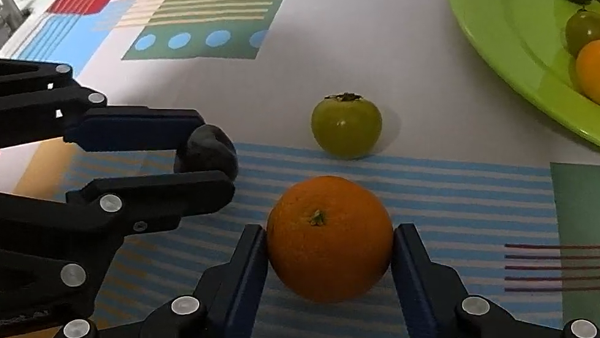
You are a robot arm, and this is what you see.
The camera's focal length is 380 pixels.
Query: If a cord tied at the lens exactly reached the green fruit at (x=345, y=124), would it be too short for the big orange at (x=328, y=232)?
Result: no
Query: Suppose the big orange at (x=328, y=232) and the green fruit at (x=345, y=124) traded spots. Would the big orange at (x=328, y=232) then be nearer the camera than the green fruit at (x=345, y=124)?
Result: no
